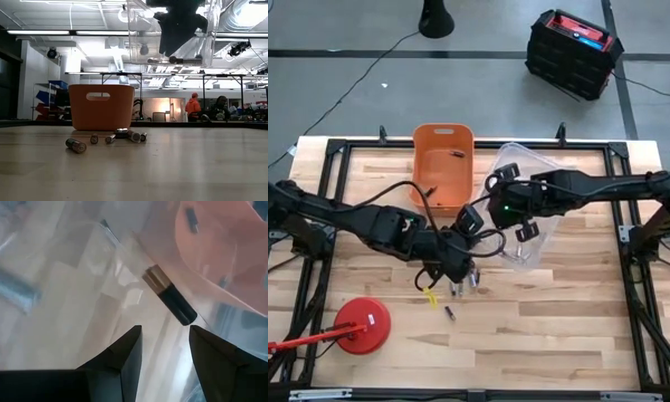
The off-center distance of the silvery cylindrical battery at pixel x=3, y=279 from the gripper centerline is 19.2 cm left.
The estimated depth of the silvery cylindrical battery at pixel x=3, y=279 from the camera is 21.7 cm.
Looking through the wrist camera, the vertical separation between the gripper's forward line and the silvery cylindrical battery at pixel x=3, y=279 is 0.5 cm up.
